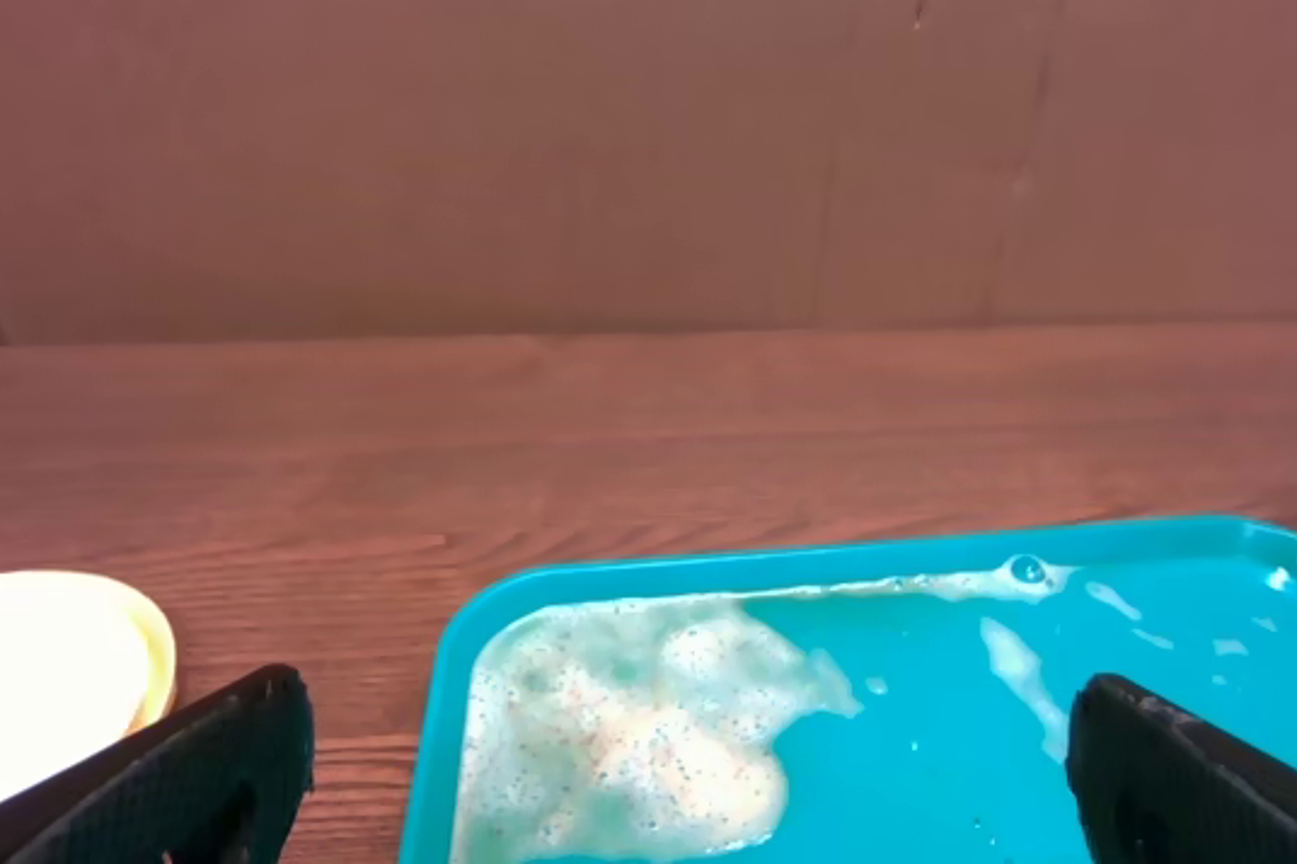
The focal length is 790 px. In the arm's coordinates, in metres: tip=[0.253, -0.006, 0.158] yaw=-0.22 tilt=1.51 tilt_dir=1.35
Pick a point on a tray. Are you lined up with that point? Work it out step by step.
Tray: pixel (1208, 606)
Where the gripper would land if it went straight down: below the image
Error right in the image ≈ 0.239 m
Error up in the image ≈ 0.202 m
Image right, in the arm's axes = (cos(yaw), sin(yaw)) = (cos(-0.22), sin(-0.22)) = (0.976, -0.218)
Image up, in the arm's axes = (-sin(yaw), cos(yaw)) = (0.218, 0.976)
Move = error right × image right + error up × image up = 0.239 × (0.976, -0.218) + 0.202 × (0.218, 0.976) = (0.277, 0.145) m
Target = tip + move = (0.253, -0.006) + (0.277, 0.145) = (0.530, 0.139) m
Distance to move = √(0.277² + 0.145²) = 0.313 m
Lined up (within 0.02 m)? 0.313 ≥ 0.02, so no
